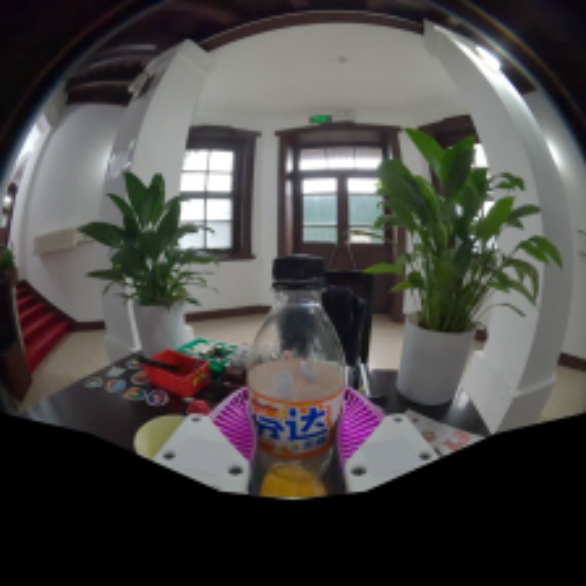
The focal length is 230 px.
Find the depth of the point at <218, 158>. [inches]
~110.7 in.
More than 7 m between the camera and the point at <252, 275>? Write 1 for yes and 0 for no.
0
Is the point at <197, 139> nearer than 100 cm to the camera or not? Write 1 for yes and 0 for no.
0
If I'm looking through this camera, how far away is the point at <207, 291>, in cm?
~289.3 cm.
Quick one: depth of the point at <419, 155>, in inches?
~90.5 in.
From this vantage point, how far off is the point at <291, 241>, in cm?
~332.3 cm.
